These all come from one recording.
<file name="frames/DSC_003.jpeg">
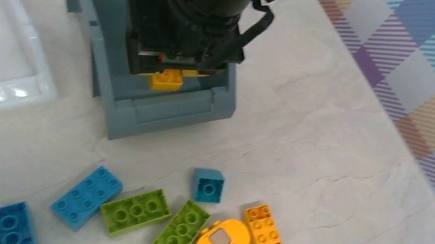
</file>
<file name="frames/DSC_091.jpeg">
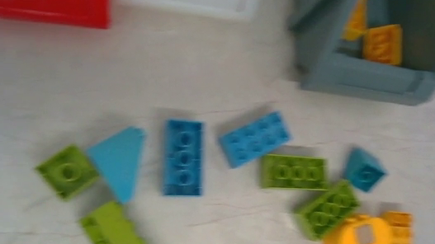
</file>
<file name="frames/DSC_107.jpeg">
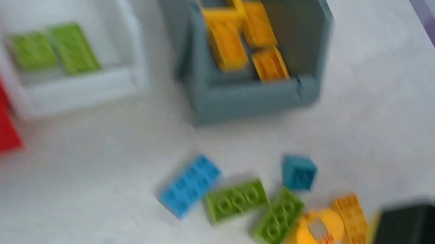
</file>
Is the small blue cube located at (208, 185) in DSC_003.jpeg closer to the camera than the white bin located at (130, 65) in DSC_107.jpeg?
no

